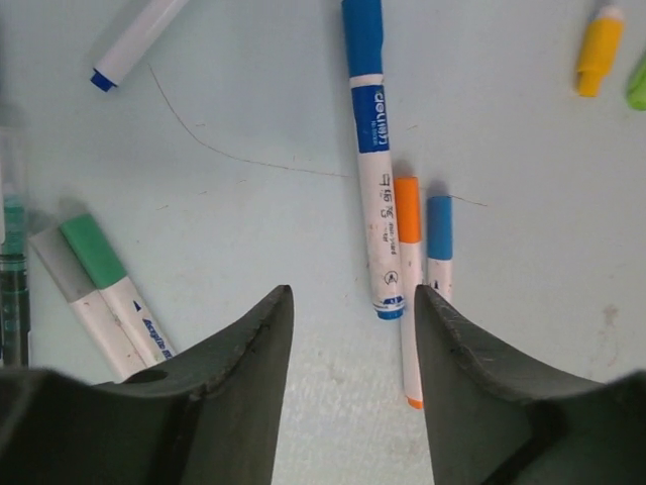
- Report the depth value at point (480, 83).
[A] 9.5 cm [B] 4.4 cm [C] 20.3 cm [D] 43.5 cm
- C
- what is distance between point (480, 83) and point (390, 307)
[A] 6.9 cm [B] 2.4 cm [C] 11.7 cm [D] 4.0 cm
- C
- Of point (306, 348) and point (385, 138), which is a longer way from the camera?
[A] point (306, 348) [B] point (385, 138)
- A
